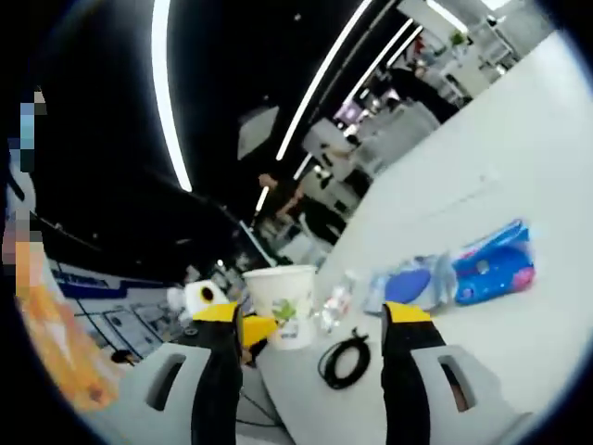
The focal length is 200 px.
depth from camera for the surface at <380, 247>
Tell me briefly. Depth: 54.4 centimetres.
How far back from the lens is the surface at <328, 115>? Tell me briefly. About 438.1 centimetres.
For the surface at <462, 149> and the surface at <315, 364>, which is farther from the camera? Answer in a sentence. The surface at <462, 149> is more distant.
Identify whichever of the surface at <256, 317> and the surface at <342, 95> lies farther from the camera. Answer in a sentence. The surface at <342, 95> is deeper.
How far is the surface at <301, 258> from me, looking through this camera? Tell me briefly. Roughly 218.9 centimetres from the viewpoint.
